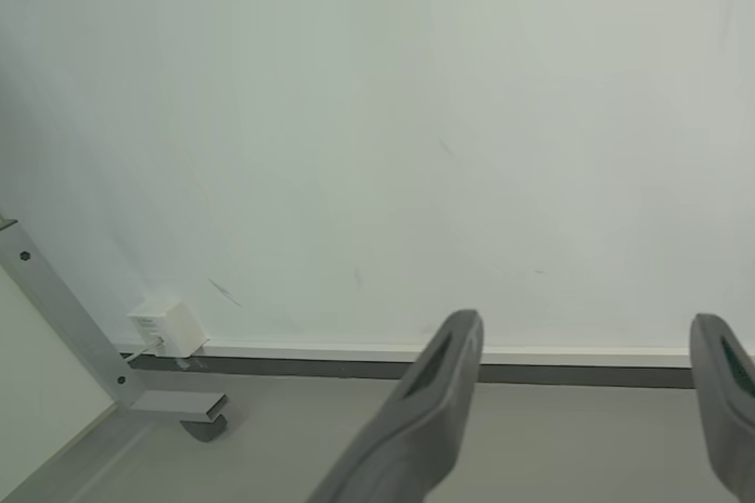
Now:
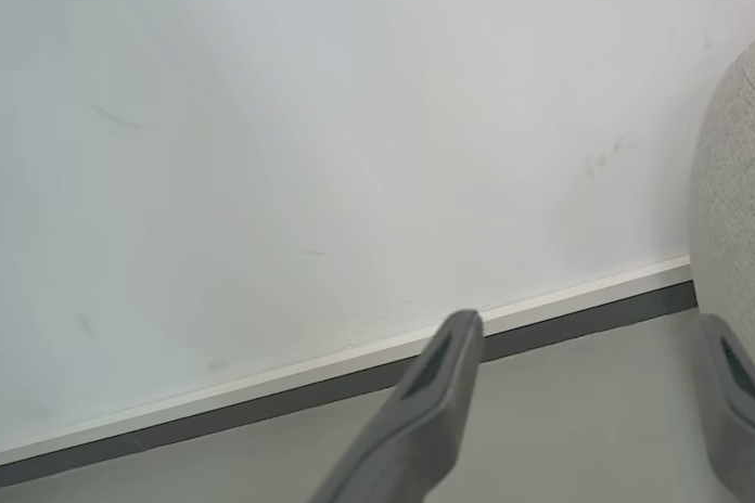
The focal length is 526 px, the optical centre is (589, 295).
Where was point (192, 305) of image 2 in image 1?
[434, 282]
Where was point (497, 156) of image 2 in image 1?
[696, 236]
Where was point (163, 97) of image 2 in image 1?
[485, 143]
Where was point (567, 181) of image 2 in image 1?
[742, 266]
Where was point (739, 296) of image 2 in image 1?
out of view
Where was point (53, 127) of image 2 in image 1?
[404, 143]
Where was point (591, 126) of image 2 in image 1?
out of view
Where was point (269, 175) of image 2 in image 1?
[531, 209]
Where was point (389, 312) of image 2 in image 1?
[570, 327]
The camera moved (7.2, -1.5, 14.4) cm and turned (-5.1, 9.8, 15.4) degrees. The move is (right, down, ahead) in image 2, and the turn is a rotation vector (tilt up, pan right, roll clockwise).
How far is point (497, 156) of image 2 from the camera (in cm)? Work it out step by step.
Match in image 1: (696, 236)
Lens distortion: small
With the camera's turn undone = (696, 236) rotated by (5.1, -9.8, -15.4) degrees = (581, 175)
Parallax in x = 581 - 497 = 84 px
Pixels from centre = 581 - 589 = -8 px
Depth = (focal length × move right - pixels from centre × move ahead) / parallax = (526 × 7.2 - (-8) × 14.4) / 84 = (3787.2 - (-115.2)) / 84 = 3902.4 / 84 = 46.5 cm
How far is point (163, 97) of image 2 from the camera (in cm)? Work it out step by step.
Match in image 1: (485, 143)
Lens distortion: too large to triangulate
Estimated depth ≈ 40.1 cm
